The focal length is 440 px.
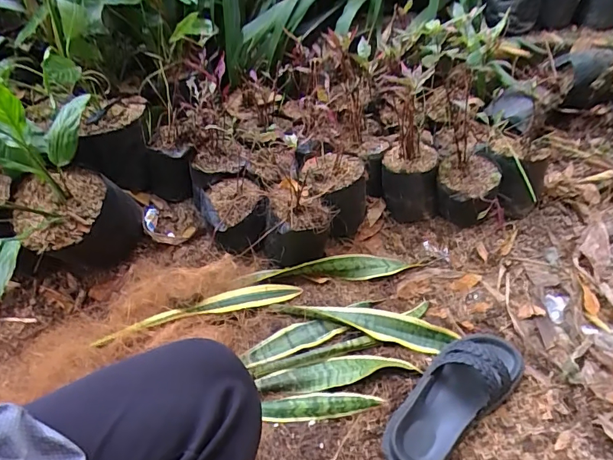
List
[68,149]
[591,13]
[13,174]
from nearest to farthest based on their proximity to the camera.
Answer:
[68,149], [13,174], [591,13]

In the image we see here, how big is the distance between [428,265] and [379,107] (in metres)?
0.36

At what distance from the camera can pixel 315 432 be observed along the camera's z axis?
0.60 meters

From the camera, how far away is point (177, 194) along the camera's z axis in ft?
2.90

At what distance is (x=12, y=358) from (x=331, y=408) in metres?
0.49

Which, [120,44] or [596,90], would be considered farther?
[120,44]

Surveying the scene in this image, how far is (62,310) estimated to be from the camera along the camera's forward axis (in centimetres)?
74.4

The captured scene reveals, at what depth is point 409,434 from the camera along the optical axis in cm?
56.9

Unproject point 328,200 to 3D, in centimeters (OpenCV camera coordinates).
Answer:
(3.8, -5.1, 75.1)

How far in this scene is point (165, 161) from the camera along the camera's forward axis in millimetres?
861

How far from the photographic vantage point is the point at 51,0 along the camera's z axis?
0.84 meters

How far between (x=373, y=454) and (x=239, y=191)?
455 mm

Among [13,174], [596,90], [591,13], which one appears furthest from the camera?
[591,13]

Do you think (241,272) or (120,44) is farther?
(120,44)

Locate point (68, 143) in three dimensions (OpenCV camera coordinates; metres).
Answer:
(-0.340, -0.124, 0.634)

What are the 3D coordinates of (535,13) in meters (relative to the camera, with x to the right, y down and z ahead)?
(0.495, -0.467, 0.959)

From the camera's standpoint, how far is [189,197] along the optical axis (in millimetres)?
876

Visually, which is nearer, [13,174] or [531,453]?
[531,453]

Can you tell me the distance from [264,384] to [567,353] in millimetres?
448

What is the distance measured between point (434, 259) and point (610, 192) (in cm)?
35.4

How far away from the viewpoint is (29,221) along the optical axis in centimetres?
68.3

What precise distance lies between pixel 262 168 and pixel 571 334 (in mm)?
571

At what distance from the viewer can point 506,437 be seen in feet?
1.96
